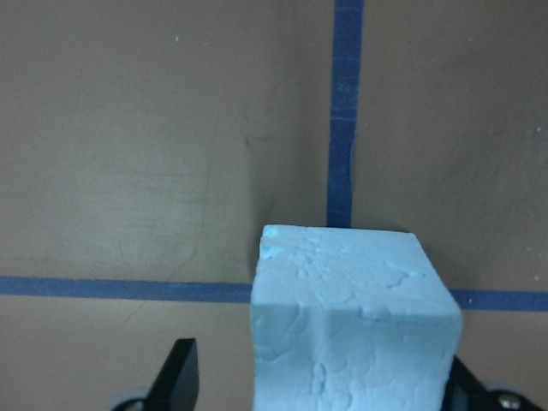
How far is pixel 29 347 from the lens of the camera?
0.198 metres

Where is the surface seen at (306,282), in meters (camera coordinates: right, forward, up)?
(0.009, 0.120, -0.023)

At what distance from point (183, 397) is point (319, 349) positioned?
4.0 cm

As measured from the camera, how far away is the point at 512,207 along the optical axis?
15.7cm

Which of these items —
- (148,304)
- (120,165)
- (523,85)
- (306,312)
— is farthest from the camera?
(148,304)

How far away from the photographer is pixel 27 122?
15.8 cm

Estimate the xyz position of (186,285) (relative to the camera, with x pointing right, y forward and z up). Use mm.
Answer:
(-40, 179, -36)

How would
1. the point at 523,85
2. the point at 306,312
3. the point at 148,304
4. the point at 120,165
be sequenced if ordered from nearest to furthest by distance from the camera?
the point at 306,312 → the point at 523,85 → the point at 120,165 → the point at 148,304

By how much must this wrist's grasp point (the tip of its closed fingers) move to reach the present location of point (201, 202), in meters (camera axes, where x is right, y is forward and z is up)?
(-0.042, 0.005, 0.059)

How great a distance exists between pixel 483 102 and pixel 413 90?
2.6 cm

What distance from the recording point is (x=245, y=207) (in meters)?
0.165

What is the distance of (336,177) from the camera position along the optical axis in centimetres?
15.8

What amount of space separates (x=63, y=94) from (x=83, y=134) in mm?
16

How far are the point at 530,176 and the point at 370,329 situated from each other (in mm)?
94

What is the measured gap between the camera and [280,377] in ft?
0.389

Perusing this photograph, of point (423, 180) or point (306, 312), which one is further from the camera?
point (423, 180)

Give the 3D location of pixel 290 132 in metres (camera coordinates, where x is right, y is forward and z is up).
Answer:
(0.006, 0.153, 0.028)

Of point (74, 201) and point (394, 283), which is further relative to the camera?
point (74, 201)

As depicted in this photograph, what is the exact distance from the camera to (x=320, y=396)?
0.120 meters

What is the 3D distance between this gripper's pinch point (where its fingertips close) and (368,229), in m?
0.055

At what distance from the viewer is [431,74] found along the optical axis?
0.467 feet

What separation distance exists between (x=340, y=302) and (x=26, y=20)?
0.149m

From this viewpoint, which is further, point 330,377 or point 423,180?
point 423,180

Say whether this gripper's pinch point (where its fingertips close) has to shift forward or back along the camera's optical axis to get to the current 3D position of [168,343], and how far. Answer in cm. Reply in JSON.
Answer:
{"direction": "forward", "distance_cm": 3.1}

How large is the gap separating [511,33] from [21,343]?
0.251 m

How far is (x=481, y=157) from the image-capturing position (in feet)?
0.496

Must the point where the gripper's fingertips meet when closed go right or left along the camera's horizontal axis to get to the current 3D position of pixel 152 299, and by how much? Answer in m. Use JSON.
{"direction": "left", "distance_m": 0.068}
